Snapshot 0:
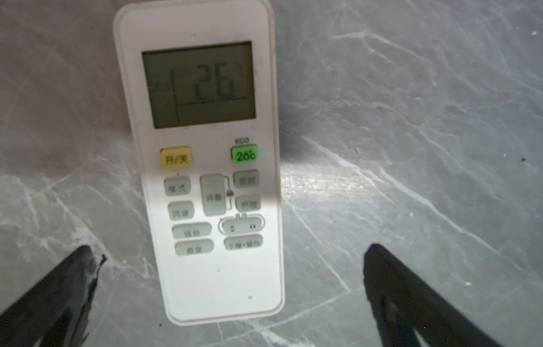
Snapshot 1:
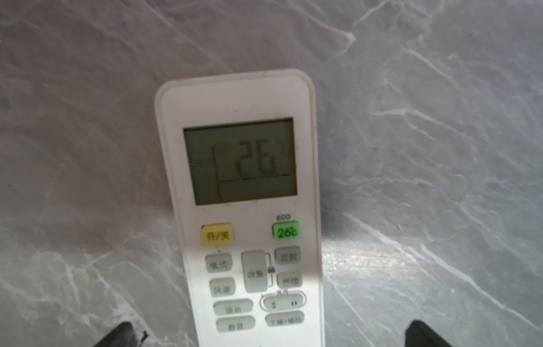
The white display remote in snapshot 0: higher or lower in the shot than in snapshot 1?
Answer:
higher
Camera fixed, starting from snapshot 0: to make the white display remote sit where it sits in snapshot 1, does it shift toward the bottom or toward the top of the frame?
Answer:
toward the bottom
